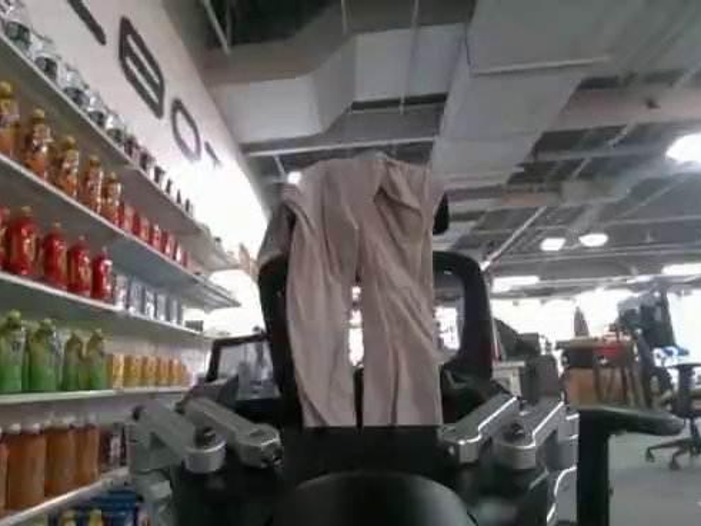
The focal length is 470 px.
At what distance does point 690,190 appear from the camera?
1.357 metres

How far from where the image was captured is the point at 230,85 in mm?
804

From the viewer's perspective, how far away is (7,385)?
0.282 meters

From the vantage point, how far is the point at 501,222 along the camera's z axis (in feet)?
4.779

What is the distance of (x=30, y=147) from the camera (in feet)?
1.008

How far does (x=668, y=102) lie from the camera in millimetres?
932

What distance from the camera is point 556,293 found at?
1.404 meters

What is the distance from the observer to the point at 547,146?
112.1cm

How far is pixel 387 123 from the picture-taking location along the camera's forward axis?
1.023 metres
